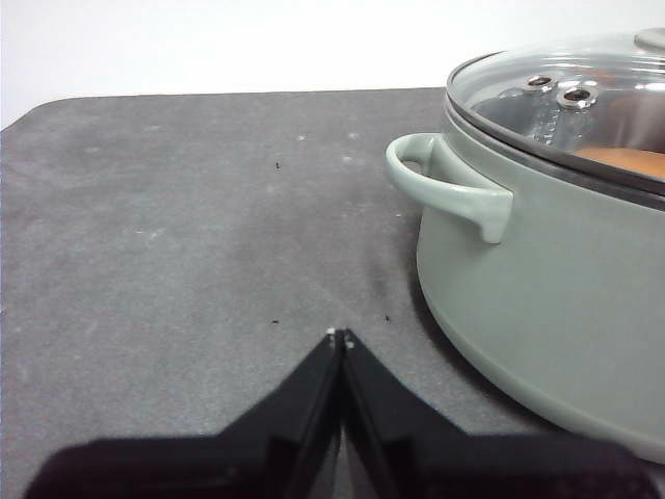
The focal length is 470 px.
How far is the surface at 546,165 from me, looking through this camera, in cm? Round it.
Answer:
About 17 cm
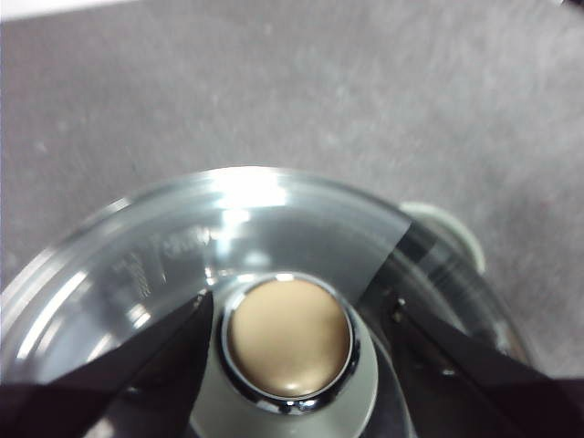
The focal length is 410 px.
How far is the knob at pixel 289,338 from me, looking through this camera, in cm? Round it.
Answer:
About 13 cm
